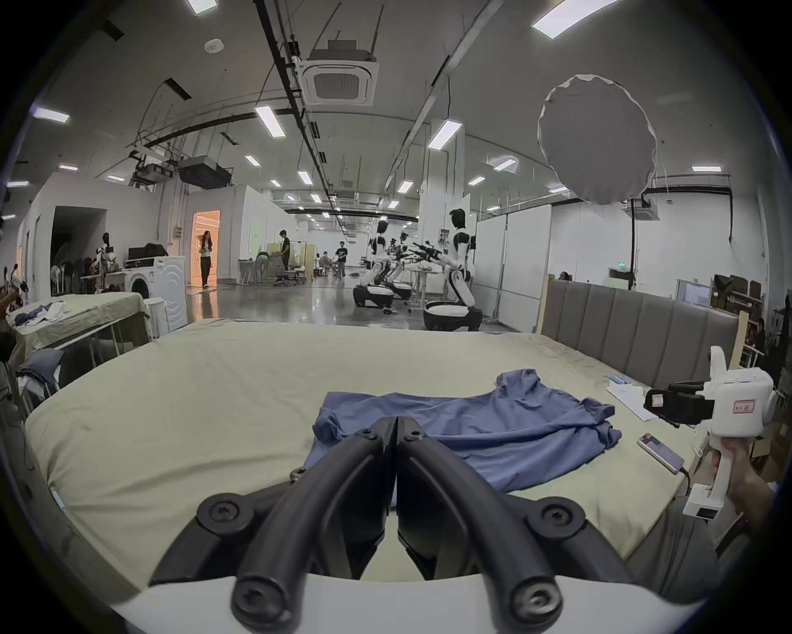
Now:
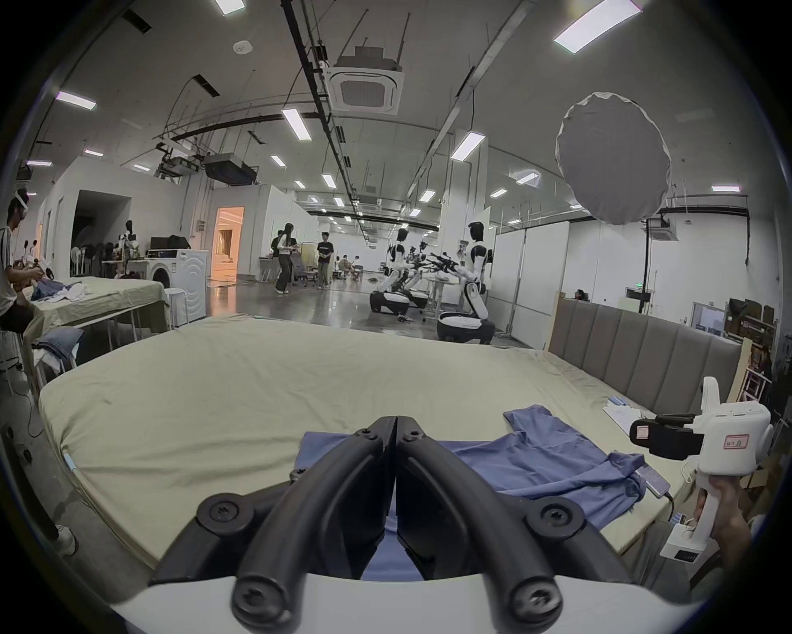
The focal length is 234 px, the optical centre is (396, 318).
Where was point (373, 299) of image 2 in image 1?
[356, 293]
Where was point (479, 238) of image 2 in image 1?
[461, 225]
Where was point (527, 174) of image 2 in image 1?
[504, 161]
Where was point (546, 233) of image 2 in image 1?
[528, 218]
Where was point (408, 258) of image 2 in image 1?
[389, 250]
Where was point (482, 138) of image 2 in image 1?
[458, 126]
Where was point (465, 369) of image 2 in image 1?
[461, 358]
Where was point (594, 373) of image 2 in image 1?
[590, 353]
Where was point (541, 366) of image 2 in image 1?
[537, 350]
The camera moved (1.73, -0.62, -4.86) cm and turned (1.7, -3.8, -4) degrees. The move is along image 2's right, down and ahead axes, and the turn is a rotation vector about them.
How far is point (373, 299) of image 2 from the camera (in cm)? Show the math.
In image 1: (356, 293)
Lens distortion: small
Without the rotation = (356, 293) rotated by (-1.7, 3.8, 4) degrees = (373, 298)
Disparity in y = 298 − 299 = -1 px, too small to triangulate
Estimated depth ≈ 414.7 cm
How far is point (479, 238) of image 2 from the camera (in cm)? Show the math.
In image 1: (461, 225)
Lens distortion: small
Without the rotation = (461, 225) rotated by (-1.7, 3.8, 4) degrees = (483, 236)
Disparity in x = 483 − 479 = 4 px, too small to triangulate
Estimated depth ≈ 270.6 cm
